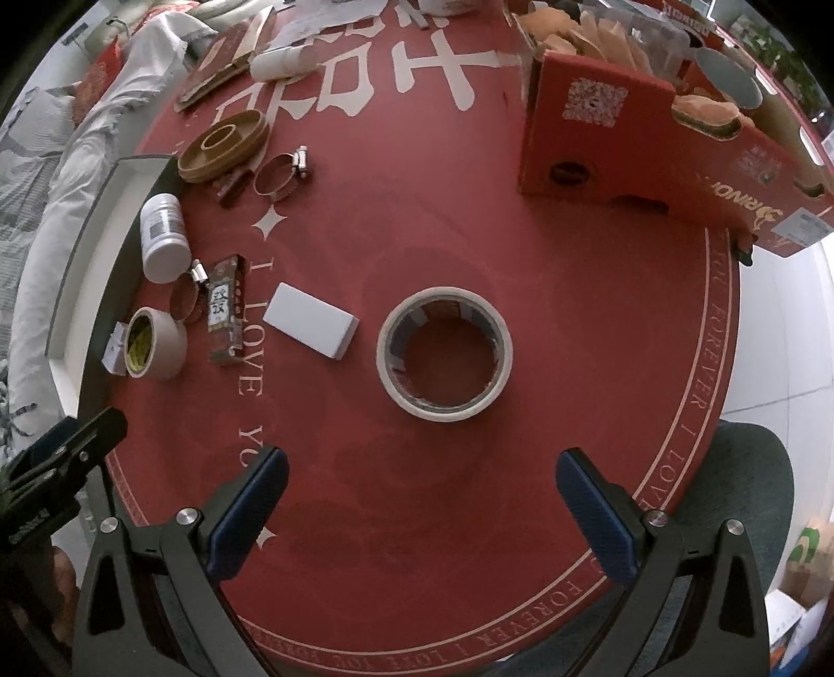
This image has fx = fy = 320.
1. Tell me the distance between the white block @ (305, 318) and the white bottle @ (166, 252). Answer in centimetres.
approximately 12.6 cm
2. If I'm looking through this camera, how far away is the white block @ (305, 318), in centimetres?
approximately 15.5 cm
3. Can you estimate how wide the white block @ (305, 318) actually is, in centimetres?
approximately 2.3 cm
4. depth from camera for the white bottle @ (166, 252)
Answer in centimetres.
approximately 16.1 cm
